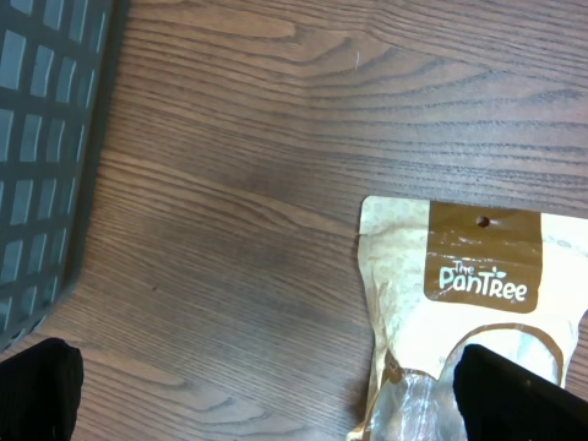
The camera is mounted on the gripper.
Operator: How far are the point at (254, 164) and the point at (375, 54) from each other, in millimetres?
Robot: Best guess: 112 mm.
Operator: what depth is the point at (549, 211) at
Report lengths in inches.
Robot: Maybe 10.7 in.
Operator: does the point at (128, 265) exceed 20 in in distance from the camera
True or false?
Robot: False.
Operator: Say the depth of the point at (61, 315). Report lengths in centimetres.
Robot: 32.6 cm from the camera.
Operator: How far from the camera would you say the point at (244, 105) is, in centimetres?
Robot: The point at (244, 105) sits about 28.9 cm away.
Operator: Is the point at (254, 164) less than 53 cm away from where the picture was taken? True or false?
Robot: True.
